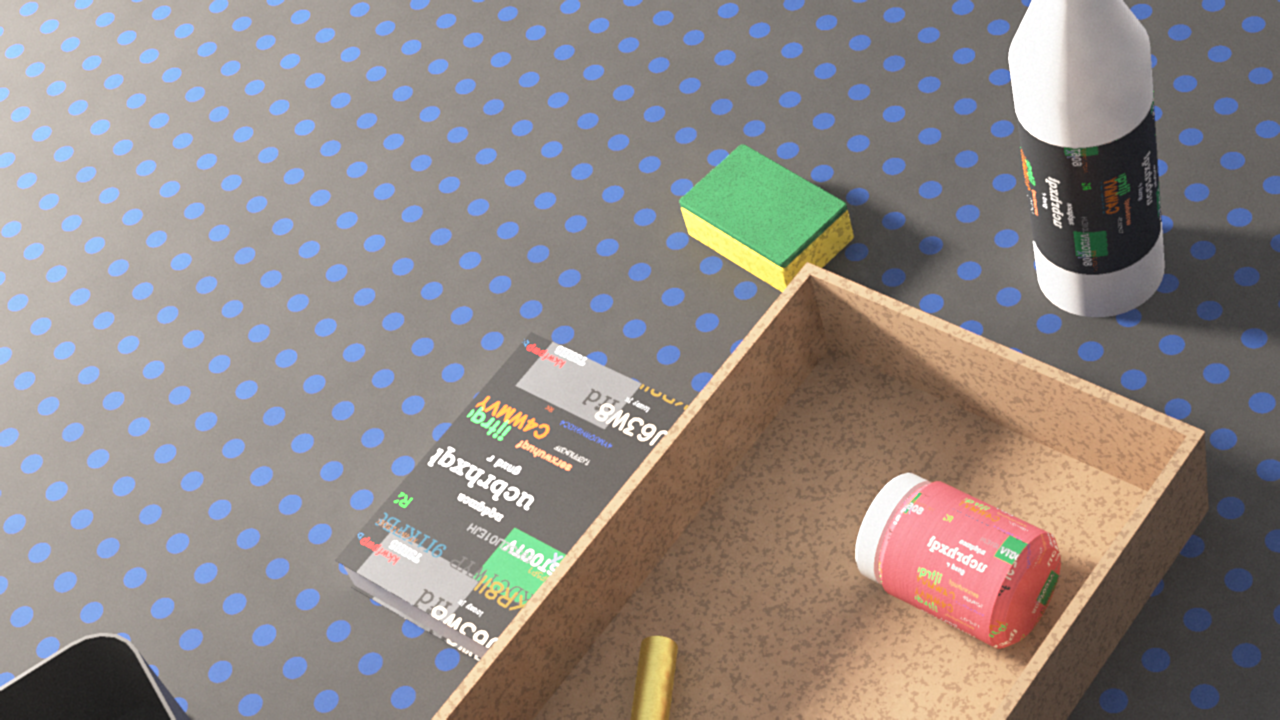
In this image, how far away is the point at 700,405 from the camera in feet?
4.198

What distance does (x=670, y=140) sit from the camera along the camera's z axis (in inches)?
59.86

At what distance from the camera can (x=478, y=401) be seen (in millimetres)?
1376

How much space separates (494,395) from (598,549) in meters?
0.167

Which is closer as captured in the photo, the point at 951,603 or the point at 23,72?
the point at 951,603

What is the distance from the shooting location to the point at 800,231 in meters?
1.399

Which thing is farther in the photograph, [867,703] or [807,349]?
[807,349]

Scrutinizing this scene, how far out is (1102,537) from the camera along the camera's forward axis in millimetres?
1252

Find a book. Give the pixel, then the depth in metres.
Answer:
(506, 493), 1.328 metres

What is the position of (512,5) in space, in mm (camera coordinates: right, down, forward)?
(-93, -259, 1641)

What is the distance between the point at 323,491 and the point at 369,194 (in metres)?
0.249

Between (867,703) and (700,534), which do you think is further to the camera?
(700,534)

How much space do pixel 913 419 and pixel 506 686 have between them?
0.294 metres

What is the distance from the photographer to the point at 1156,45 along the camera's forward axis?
147.5 cm

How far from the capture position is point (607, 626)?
4.226ft

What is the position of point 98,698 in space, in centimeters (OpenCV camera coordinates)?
(-31.4, 19.7, 130.5)

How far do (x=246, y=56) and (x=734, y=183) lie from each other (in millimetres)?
440

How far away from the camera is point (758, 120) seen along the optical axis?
1.514 meters
